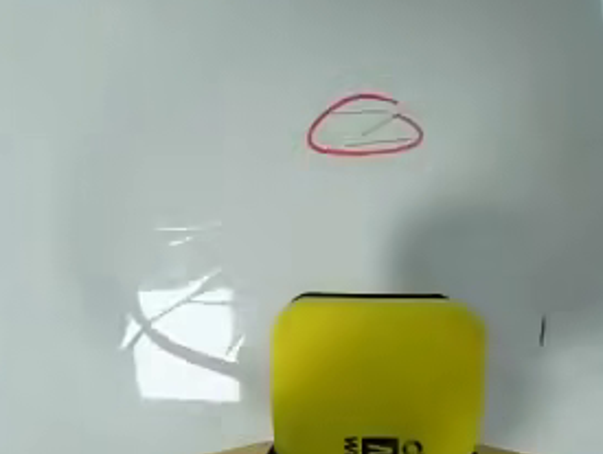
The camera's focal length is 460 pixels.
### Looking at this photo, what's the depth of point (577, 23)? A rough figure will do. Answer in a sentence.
It's about 16 cm away.

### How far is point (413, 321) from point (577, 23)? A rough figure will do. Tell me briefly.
Best guess: 15 cm.

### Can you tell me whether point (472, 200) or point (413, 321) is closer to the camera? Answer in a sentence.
It looks like point (413, 321) is nearer.

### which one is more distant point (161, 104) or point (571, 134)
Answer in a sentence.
My answer is point (161, 104).

